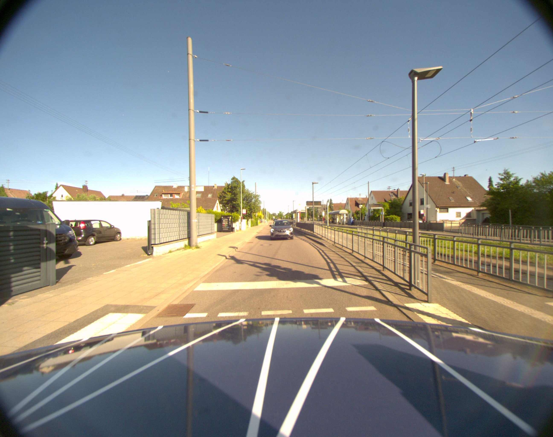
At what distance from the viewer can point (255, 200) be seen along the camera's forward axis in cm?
3700

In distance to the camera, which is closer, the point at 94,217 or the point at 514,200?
the point at 94,217

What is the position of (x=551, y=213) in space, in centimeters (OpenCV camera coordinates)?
(2631, -69, 1866)

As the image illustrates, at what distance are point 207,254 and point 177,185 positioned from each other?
48558 mm

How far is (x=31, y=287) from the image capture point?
3.96 m

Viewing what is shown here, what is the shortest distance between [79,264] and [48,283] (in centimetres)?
366

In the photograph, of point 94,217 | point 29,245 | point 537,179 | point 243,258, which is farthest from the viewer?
point 537,179

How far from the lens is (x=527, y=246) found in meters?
10.2

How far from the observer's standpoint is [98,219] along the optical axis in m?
14.5

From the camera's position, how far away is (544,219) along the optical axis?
1811 centimetres

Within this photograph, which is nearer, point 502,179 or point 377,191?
point 502,179

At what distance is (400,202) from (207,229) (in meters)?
42.3

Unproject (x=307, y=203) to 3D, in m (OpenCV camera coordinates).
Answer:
(3.34, -1.87, 21.55)

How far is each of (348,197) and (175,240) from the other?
7475 cm

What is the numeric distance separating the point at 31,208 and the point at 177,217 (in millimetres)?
4846

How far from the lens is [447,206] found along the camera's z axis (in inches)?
1377

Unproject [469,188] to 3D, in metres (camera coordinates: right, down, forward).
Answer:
(36.79, -6.11, 37.31)

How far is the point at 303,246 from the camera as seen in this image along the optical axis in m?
11.8

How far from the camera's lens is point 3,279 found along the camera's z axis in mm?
3562

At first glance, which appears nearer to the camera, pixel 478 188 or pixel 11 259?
pixel 11 259

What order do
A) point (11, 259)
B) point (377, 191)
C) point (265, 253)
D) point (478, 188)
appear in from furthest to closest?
point (377, 191)
point (478, 188)
point (265, 253)
point (11, 259)

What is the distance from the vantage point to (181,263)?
733 cm

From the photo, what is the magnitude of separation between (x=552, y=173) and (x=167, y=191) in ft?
196
